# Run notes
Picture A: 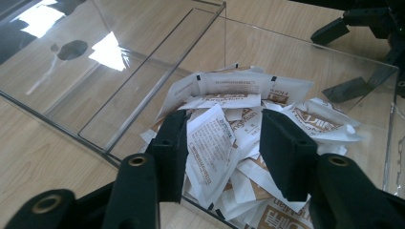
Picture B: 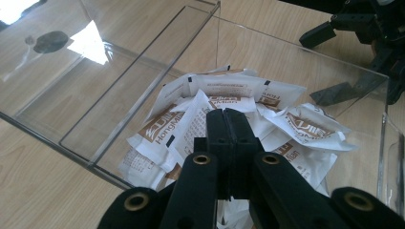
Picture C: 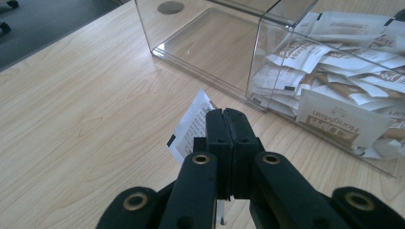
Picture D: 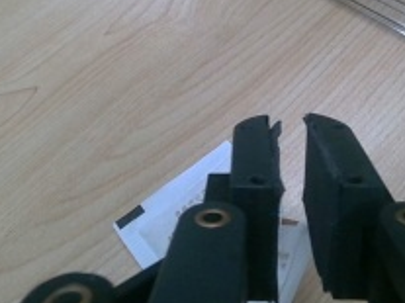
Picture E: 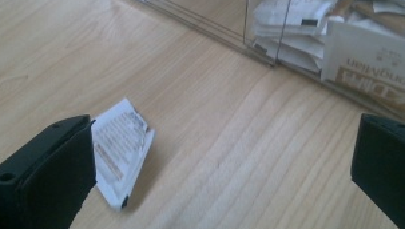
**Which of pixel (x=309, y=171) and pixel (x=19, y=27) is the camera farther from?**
pixel (x=19, y=27)

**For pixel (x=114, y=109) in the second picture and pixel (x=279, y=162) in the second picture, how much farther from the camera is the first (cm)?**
18 centimetres

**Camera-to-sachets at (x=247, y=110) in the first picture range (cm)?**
19 centimetres

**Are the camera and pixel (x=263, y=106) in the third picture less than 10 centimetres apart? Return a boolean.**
false

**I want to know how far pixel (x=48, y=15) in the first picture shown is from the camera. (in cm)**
22 centimetres

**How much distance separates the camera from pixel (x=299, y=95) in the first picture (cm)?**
19 centimetres

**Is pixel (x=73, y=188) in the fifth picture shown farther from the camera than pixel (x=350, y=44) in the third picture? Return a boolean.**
false

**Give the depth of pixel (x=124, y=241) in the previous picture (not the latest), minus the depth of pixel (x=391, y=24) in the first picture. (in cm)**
-7 centimetres

